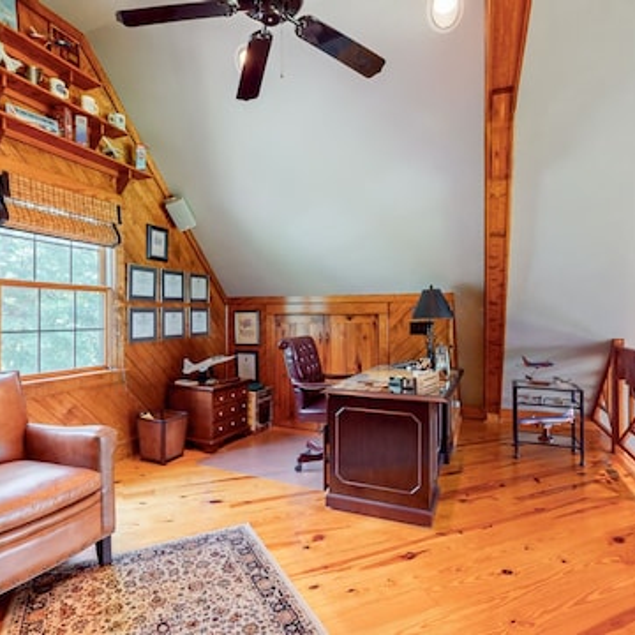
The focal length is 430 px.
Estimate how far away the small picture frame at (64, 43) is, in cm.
323.2
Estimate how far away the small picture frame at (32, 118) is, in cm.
300.4
